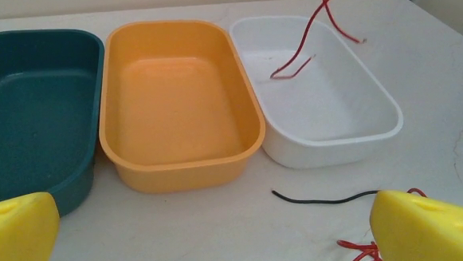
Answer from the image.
How far to the left or right of where the gripper is pointing is the teal tray at (28, 85) (cm)? No need to be exact. Reply in plain English. About 25cm to the left, I think.
Moving forward 60cm along where it's aimed, does the hand stay short of the orange bin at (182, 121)? True or false? False.
Before grasping the orange bin, should you move the gripper right? True or false? False.
I need to center on the white tray at (334, 109). Shift left or right? Reply in plain English. Right.
